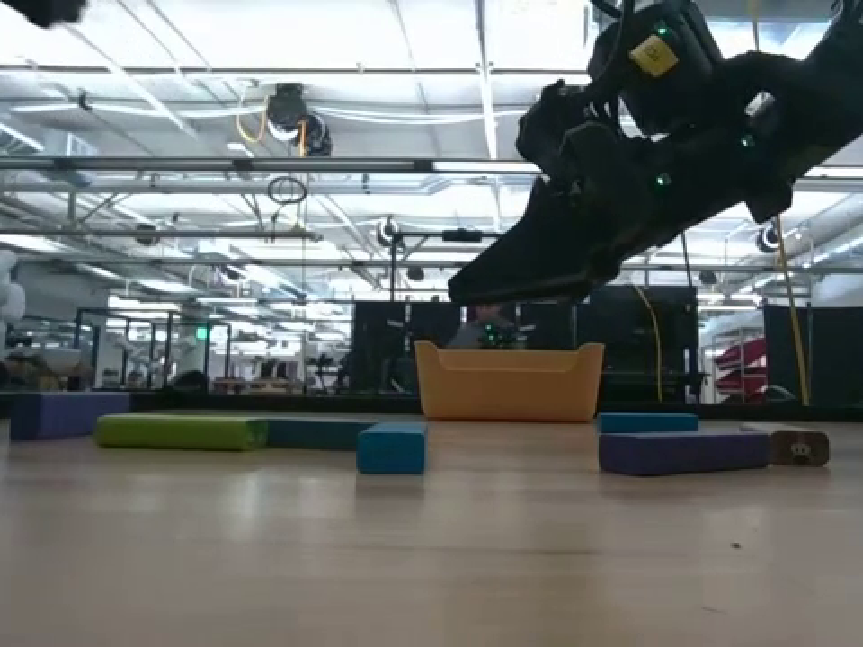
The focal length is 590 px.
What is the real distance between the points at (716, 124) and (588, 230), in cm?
11.5
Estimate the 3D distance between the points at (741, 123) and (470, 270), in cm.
18.5
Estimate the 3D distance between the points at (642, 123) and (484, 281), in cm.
15.4
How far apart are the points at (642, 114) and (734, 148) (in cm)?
6.0
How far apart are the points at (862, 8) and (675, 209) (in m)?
0.182
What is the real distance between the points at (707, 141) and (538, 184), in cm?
11.1
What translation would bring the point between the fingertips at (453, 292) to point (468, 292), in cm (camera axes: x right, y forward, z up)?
0.9, -1.6, -0.1
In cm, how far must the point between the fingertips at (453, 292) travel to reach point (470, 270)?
2.2
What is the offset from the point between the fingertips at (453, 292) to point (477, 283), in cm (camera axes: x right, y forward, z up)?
1.5, -1.7, 0.4
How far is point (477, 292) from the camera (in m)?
0.337
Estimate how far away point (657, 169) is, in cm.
34.2
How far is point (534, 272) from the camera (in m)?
0.328
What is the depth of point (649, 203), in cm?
27.0
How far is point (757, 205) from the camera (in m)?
0.378
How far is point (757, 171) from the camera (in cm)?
35.3
